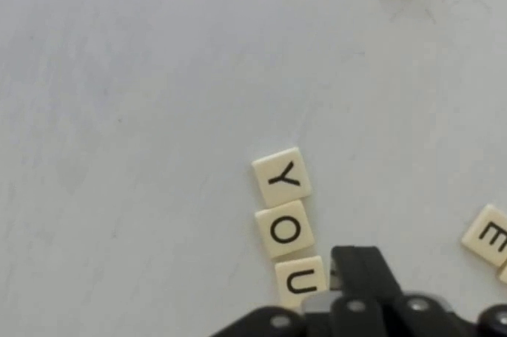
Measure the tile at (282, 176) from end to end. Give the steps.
True size ≈ 1.9 cm
Edges: (275, 154), (290, 201)
Size in the image = sqrt((290 - 275)^2 + (201 - 154)^2) = 49 px
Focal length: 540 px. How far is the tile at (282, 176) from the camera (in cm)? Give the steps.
Depth = focal length * true size / size in the image = 540 * 1.9 / 49 = 20.9 cm
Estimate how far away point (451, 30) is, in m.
0.200
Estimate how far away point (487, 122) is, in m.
0.206
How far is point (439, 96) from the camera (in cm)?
20.4
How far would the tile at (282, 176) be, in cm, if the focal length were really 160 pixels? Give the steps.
Depth = focal length * true size / size in the image = 160 * 1.9 / 49 = 6.2 cm
